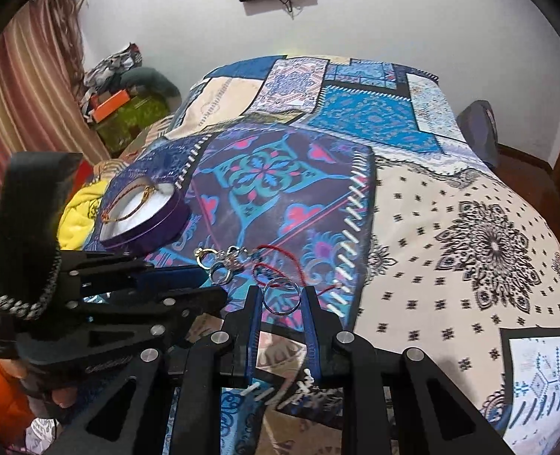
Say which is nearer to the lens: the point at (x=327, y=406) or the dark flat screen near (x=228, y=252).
Dark flat screen not visible

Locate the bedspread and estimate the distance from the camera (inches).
(x=453, y=232), 5 in

